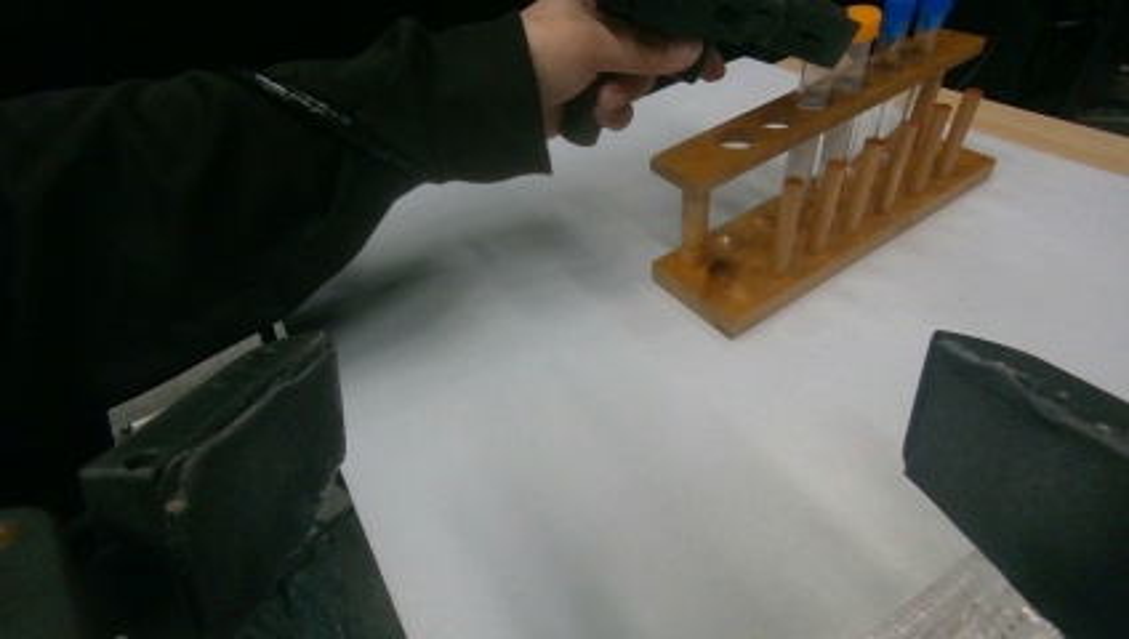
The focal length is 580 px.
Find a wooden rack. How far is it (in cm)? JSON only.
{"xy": [746, 264], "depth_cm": 33.3}
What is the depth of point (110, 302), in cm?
25.7
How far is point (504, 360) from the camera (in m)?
0.324
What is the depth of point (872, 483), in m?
0.244
